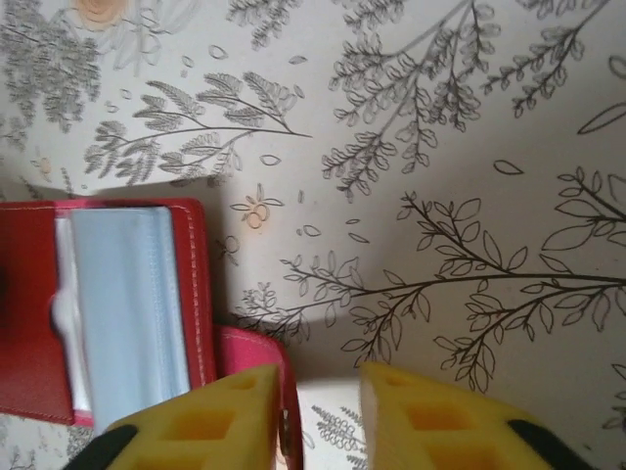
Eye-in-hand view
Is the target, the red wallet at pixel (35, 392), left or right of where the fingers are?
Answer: Left
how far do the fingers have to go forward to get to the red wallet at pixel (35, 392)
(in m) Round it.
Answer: About 0.06 meters
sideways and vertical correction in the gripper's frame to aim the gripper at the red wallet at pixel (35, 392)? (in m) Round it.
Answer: Left 0.13 meters, down 0.07 meters
